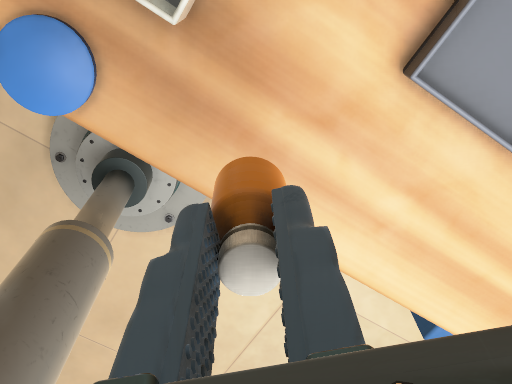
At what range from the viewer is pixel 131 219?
1118mm

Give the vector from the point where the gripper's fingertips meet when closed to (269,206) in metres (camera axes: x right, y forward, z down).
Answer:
(0.008, 0.001, -0.005)

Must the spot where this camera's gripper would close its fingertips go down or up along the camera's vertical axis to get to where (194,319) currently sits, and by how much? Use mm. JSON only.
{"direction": "down", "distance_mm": 19}

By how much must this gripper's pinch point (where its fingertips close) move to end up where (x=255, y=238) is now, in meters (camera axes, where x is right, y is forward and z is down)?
(0.003, -0.017, 0.004)

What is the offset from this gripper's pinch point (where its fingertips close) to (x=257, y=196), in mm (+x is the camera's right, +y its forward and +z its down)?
(4, 1, -8)

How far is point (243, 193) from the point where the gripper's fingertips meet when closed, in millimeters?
9

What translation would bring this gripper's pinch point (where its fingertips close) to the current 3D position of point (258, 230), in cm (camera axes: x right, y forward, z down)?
(0.4, -1.2, 0.2)

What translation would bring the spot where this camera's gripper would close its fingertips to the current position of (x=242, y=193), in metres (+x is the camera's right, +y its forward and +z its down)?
(-0.001, 0.002, -0.009)

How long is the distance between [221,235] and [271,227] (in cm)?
1.7

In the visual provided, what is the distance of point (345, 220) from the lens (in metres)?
0.29

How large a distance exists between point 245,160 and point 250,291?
0.190 feet

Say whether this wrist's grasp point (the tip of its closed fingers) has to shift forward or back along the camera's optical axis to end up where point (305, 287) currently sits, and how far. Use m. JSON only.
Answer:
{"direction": "back", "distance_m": 0.055}

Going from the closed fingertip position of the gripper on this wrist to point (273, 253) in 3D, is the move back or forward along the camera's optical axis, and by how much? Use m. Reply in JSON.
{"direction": "back", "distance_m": 0.018}

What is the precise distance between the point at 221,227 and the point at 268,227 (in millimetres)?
16

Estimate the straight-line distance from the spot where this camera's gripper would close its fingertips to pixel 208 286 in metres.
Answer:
0.04

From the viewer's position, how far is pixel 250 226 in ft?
0.47

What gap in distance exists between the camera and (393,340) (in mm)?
1358

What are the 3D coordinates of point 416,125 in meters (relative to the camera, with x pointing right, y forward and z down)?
(0.092, 0.259, -0.038)

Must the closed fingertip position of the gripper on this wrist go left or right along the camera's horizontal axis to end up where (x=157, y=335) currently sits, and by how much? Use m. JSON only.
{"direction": "left", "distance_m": 0.017}

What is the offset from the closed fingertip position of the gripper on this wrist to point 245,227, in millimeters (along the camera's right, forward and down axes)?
(0, -10, 1)
